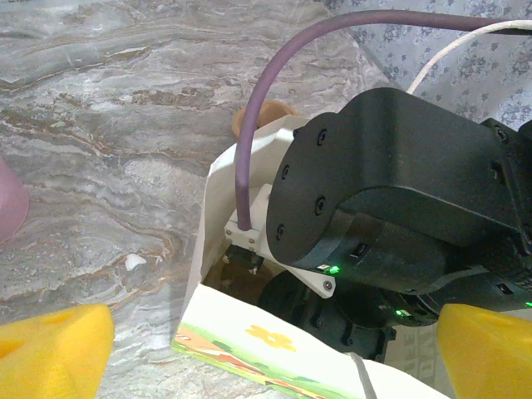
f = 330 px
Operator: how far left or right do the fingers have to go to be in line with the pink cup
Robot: 259 mm to the left.
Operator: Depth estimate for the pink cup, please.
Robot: 321 mm.
